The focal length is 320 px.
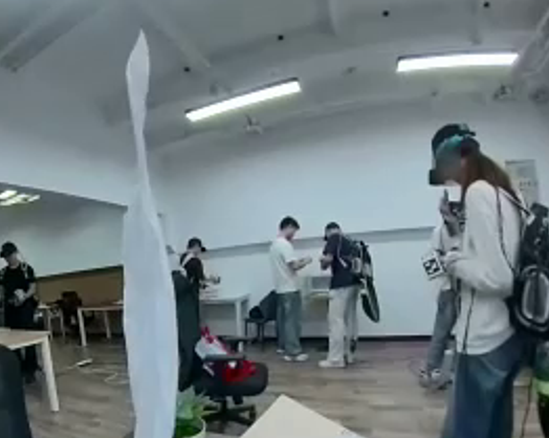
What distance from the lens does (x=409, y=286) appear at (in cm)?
423.3

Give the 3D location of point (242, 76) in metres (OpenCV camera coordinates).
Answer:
(-0.279, -1.548, 3.511)

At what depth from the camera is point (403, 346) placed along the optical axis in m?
3.950

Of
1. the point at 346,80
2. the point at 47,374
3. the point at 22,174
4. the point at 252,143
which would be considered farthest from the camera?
the point at 252,143

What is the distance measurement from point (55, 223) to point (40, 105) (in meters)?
3.547

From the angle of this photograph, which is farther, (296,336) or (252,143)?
(252,143)

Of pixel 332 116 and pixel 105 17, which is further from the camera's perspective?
pixel 332 116

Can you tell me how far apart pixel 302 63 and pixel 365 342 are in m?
3.440

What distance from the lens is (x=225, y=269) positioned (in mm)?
4741

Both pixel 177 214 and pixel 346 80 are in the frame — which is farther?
pixel 177 214

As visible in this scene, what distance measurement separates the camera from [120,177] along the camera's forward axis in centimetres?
392.2

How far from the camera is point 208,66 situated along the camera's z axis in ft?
9.933

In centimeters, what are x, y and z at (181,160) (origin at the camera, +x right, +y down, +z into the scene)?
(-140.3, -96.2, 495.1)

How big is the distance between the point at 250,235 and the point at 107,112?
2.592 meters

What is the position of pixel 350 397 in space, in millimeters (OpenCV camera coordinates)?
(744, 1459, 2560)

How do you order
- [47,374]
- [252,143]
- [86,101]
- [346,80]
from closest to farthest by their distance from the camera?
[47,374] → [86,101] → [346,80] → [252,143]

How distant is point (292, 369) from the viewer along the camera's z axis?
3231mm

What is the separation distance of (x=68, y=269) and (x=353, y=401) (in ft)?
18.290

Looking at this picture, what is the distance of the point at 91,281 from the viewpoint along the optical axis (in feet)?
17.111

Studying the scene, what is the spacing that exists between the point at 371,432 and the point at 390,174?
316.6 centimetres

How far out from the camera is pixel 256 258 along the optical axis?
4662 mm

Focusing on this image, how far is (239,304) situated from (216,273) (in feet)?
2.503

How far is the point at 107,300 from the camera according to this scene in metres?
5.124
